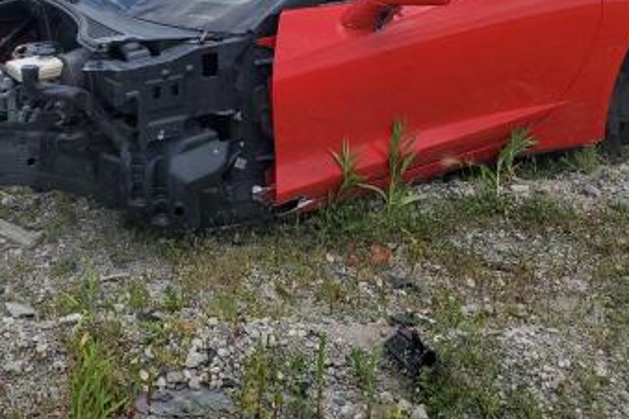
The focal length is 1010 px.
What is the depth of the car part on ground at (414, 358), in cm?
300.0
